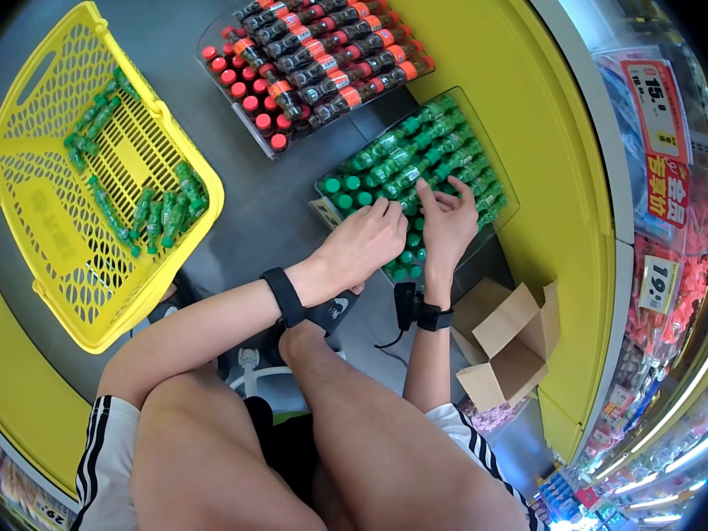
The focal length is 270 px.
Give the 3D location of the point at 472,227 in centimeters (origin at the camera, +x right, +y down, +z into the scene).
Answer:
(16.7, -5.4, 35.4)

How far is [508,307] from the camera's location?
465 mm

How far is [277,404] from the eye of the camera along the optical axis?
63.2cm

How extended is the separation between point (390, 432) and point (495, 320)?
369 mm

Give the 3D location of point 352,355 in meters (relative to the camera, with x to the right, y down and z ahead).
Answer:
(-0.003, 0.205, 0.602)

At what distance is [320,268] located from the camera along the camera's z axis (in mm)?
294

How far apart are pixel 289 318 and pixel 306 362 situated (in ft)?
0.426

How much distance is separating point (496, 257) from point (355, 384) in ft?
1.788

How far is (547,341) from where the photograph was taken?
51.2 centimetres

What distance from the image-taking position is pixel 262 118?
331 mm

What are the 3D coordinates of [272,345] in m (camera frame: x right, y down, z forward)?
(-0.166, 0.162, 0.522)

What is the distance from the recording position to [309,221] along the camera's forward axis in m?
0.500

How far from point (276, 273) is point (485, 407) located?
90.7 centimetres

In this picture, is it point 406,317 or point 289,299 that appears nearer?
point 289,299

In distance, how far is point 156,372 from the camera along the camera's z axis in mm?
186

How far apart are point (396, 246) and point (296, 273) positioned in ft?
0.415

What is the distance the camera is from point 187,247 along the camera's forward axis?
0.232 metres

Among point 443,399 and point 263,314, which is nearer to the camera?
point 263,314

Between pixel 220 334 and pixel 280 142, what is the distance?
0.878 feet

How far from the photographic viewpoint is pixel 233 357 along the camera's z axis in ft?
1.744
